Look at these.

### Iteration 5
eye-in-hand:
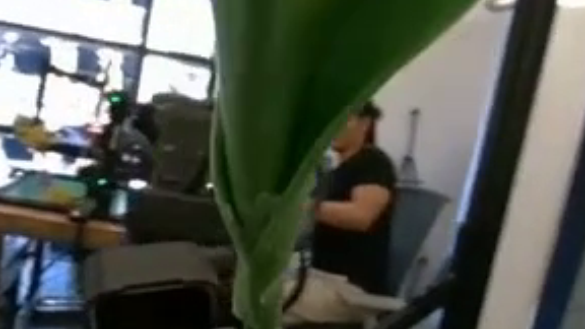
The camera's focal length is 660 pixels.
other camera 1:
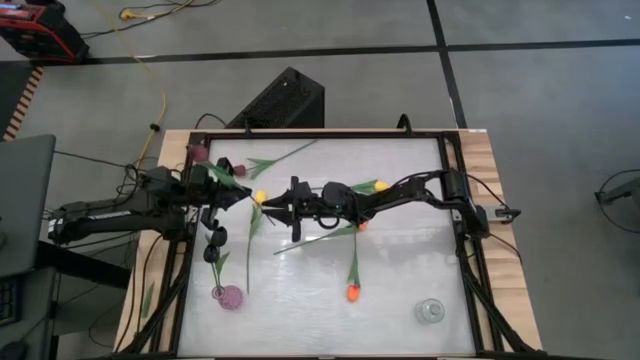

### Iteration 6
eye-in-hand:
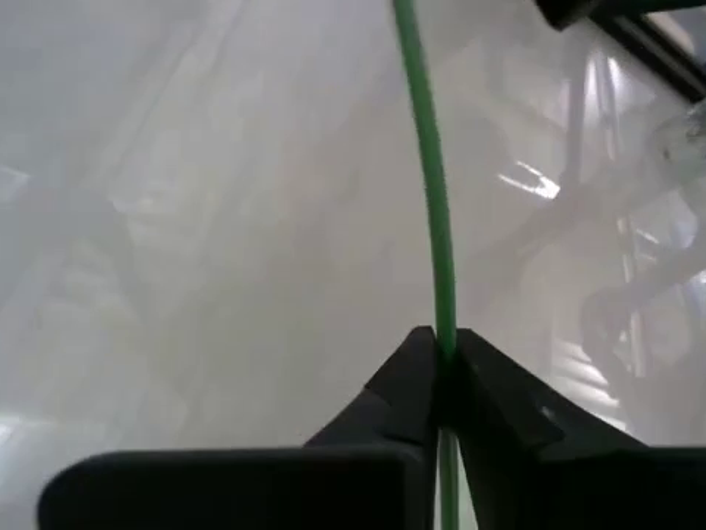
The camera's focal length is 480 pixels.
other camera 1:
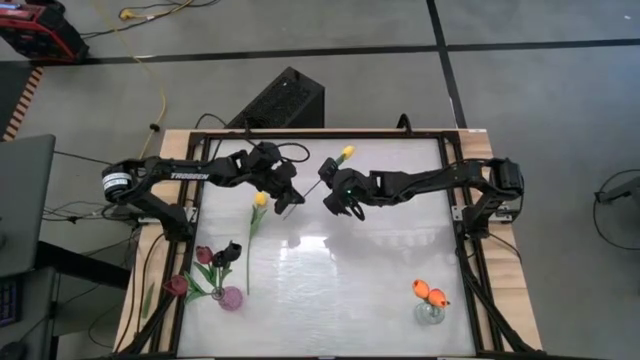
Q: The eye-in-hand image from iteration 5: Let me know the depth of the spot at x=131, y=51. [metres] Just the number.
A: 4.62
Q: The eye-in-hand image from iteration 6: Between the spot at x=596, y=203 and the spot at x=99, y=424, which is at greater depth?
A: spot at x=596, y=203

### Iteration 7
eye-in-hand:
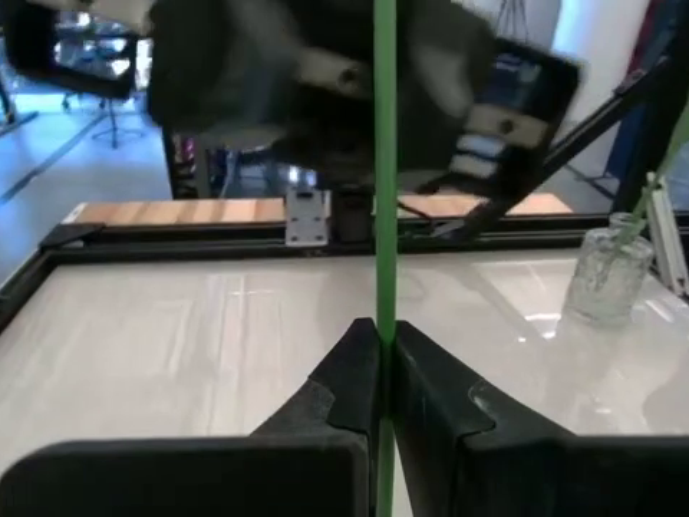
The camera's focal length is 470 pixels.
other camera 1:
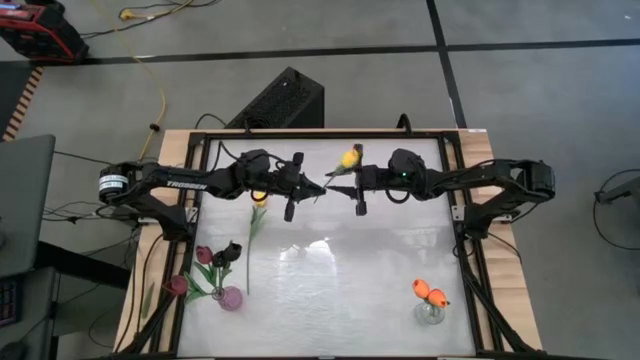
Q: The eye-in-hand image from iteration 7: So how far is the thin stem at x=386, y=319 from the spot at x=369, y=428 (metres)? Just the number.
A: 0.04
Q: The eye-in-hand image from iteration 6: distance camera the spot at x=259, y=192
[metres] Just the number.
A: 0.23
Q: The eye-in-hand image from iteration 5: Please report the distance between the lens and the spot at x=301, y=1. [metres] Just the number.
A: 0.09
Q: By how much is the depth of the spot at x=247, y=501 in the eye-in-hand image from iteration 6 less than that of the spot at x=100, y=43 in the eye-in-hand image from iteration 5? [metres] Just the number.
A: 4.52
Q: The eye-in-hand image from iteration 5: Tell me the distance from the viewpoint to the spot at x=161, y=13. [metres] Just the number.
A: 4.65
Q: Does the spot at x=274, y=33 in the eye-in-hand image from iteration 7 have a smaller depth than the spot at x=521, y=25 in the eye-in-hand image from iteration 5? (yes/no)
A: Yes.
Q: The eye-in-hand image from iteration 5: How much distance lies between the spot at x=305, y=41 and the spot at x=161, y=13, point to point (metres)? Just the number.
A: 4.77
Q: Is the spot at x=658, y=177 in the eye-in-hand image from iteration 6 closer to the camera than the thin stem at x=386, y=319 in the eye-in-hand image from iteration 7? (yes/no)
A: No.
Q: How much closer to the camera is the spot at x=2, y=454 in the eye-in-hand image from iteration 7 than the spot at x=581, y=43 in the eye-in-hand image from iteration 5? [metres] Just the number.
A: 4.02
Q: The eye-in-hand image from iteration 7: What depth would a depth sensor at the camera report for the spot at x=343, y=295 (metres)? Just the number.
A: 0.52
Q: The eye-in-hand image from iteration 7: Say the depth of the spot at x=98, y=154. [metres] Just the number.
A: 3.32
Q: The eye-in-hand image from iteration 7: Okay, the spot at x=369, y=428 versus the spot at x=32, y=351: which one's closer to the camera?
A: spot at x=369, y=428
